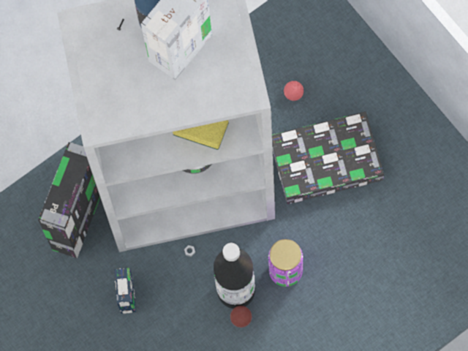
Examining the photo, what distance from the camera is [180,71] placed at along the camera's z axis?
321.2 cm

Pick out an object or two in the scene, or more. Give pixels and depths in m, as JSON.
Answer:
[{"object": "jar", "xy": [285, 262], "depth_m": 3.675}, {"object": "ball", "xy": [293, 91], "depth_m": 3.878}]

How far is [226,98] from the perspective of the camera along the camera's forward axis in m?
3.21

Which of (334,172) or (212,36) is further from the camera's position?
(334,172)

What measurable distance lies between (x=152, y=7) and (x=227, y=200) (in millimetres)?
774

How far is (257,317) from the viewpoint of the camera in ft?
12.39

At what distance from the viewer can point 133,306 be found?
12.262ft

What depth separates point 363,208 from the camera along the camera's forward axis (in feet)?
12.59

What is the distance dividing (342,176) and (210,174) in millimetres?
325

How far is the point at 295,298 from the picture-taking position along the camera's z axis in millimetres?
3786

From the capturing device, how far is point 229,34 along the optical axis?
3.24 m

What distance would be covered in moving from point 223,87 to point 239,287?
21.66 inches

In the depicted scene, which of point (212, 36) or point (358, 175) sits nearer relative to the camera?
point (212, 36)

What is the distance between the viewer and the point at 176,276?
3.81 meters

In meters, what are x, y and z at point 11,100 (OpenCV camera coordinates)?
(-0.562, -0.189, 4.779)

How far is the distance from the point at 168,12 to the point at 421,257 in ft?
3.20

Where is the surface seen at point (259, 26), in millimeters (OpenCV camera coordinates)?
(53, -312, 3965)
